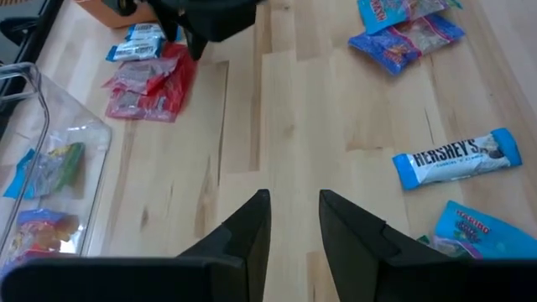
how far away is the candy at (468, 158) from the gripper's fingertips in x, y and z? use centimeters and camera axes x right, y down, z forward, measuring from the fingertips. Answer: (15.4, -1.5, 11.4)
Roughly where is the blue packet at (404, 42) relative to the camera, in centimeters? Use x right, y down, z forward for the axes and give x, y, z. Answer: (13.9, -11.6, 28.2)
